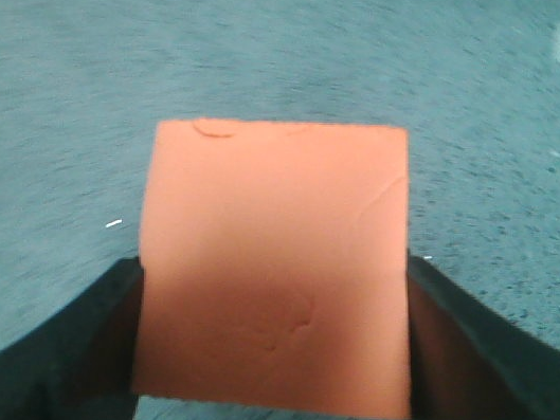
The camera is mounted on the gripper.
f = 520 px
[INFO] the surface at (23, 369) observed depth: 7.3cm
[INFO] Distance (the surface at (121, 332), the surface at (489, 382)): 6.1cm
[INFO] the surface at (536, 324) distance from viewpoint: 22.8cm
